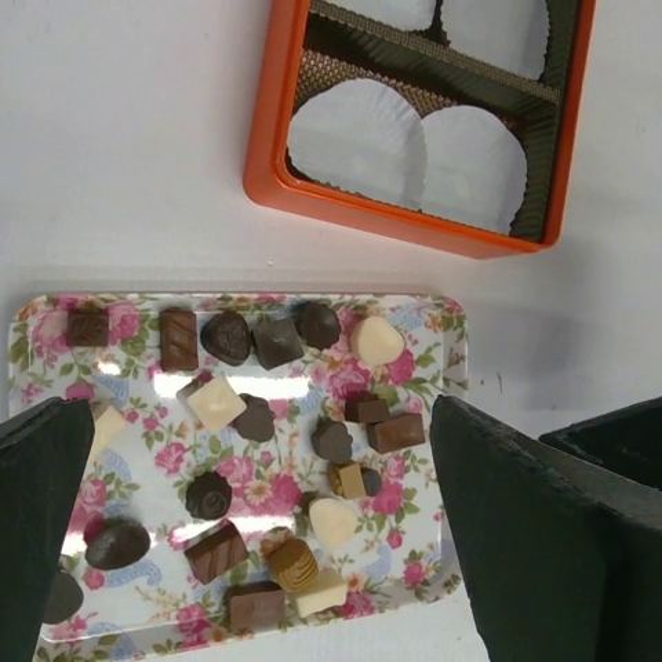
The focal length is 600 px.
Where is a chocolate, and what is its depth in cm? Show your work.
Pixel: (226, 330)
Endpoints: (226, 312), (226, 363)
Apparent size = 363 − 312 = 51 px
Physical size ≈ 3.0 cm
Depth = focal length × physical size / apparent size = 600 × 3.0 / 51 = 35.3 cm
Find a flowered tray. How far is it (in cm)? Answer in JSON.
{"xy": [149, 613], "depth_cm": 36.0}
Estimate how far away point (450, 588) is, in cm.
41.9
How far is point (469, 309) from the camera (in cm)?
43.4
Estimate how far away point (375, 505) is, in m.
0.410
